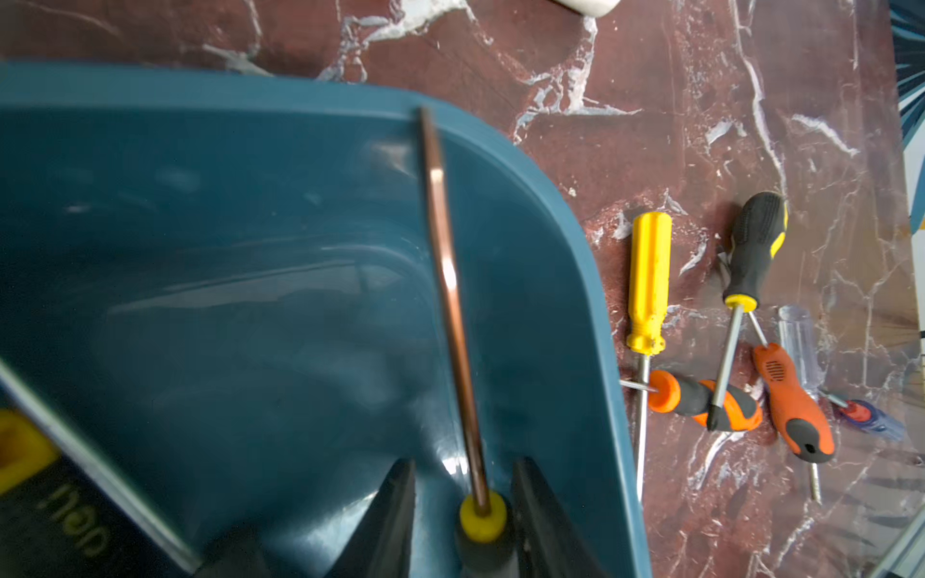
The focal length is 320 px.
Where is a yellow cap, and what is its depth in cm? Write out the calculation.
Pixel: (483, 531)
Edge pixels: (461, 523), (506, 513)
Size in the image = sqrt((506 - 461)^2 + (523 - 513)^2) = 46 px
Actual size ≈ 1.3 cm
Distance = focal length * actual size / size in the image = 320 * 1.3 / 46 = 9.0 cm
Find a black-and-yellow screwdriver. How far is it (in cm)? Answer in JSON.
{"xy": [759, 227], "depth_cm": 20.2}
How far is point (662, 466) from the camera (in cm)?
18.5
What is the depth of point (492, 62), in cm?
14.7
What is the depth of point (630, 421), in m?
0.18
